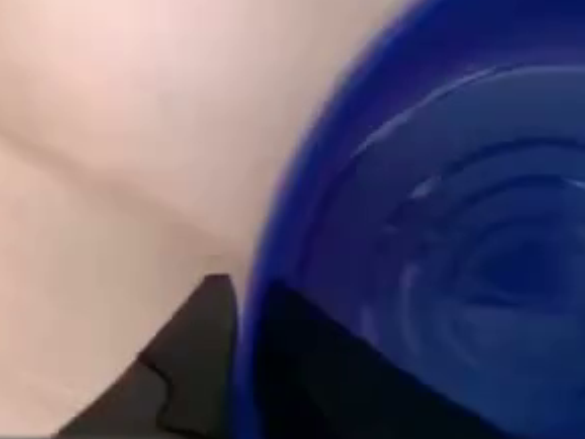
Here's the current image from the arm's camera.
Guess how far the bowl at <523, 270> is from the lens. About 5.1 inches
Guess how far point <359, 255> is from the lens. About 5.1 inches
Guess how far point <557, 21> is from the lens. About 4.7 inches
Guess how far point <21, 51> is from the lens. About 4.8 inches
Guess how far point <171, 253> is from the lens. About 5.2 inches
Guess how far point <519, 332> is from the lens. About 5.2 inches
